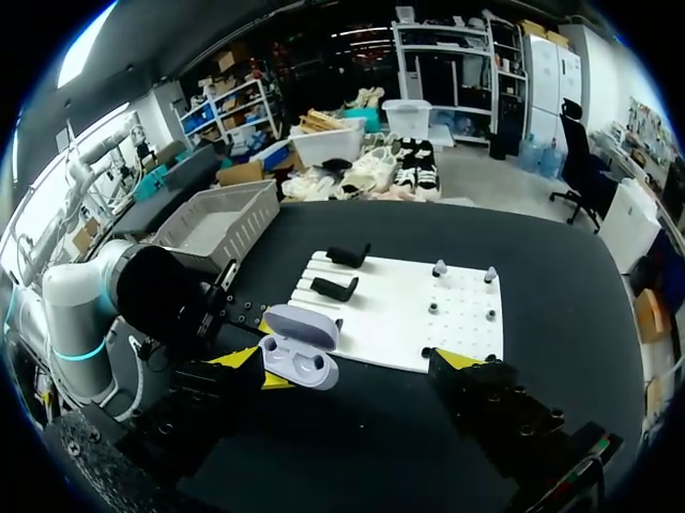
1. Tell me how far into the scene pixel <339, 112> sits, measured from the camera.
132.2 cm.
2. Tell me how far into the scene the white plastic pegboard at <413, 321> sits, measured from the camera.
26.8 cm.
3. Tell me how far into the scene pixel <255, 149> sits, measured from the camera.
287.6 cm.
